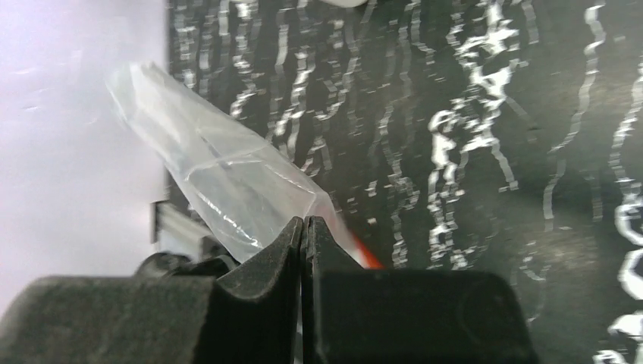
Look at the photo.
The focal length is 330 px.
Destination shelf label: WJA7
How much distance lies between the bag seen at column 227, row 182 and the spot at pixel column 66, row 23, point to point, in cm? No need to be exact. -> 57
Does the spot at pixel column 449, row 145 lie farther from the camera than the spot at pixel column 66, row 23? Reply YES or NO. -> NO
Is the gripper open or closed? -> It looks closed.
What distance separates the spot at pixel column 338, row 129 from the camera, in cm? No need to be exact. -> 37
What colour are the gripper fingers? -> The gripper fingers are black.
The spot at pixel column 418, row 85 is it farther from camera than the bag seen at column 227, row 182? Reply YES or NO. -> YES
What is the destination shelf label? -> The destination shelf label is WJA7.
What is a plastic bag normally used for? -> Holding or carrying things.
